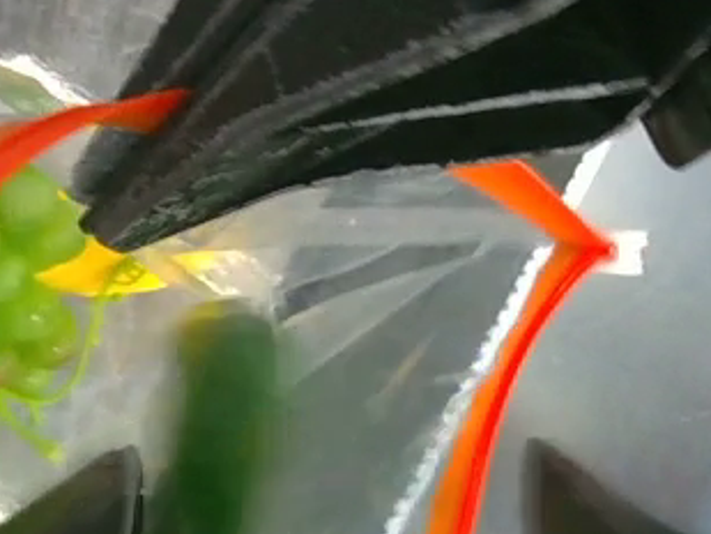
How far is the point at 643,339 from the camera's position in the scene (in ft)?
1.958

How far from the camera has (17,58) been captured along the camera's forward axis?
331 mm

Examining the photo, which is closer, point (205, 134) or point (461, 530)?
point (205, 134)

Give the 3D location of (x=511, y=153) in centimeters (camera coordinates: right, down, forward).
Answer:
(2.3, -1.7, 13.7)

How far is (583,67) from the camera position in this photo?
11.7 centimetres

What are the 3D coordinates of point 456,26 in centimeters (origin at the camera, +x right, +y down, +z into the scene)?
(0.9, -2.2, 8.6)

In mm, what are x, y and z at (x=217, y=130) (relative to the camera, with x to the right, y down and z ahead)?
(-17, -16, 110)

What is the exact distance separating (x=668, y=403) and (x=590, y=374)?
0.317 feet

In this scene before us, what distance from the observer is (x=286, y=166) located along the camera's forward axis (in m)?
0.130

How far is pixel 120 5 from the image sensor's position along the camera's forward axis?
35.4 cm

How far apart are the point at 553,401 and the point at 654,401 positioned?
10.9 centimetres

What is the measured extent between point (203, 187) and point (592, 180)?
1.476 feet

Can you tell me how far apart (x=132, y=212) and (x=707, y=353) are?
0.599 metres

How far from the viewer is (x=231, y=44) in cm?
10.6

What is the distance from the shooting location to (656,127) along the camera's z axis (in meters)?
0.135

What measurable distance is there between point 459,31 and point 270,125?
0.030 meters

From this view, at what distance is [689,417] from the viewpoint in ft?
2.121

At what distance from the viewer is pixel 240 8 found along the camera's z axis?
104mm
